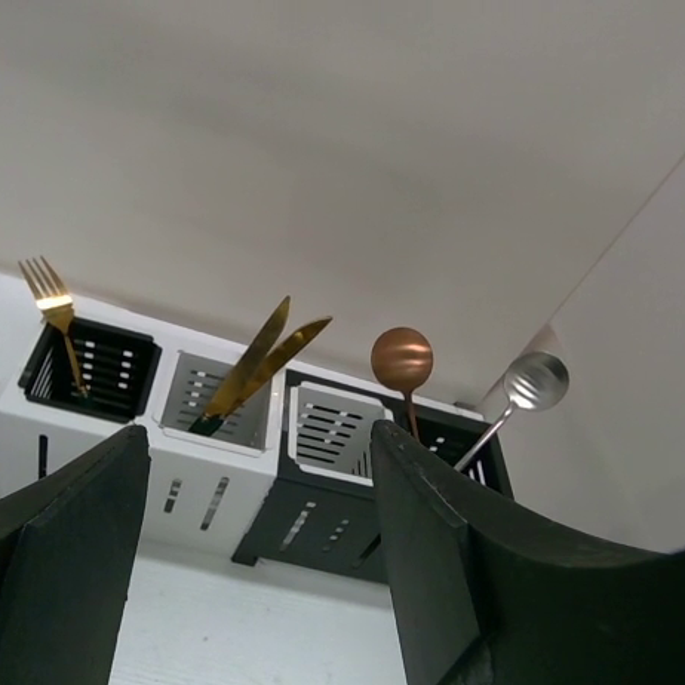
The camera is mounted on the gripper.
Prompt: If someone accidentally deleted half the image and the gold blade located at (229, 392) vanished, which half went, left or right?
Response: Left.

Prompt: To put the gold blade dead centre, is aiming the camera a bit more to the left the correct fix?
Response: Yes.

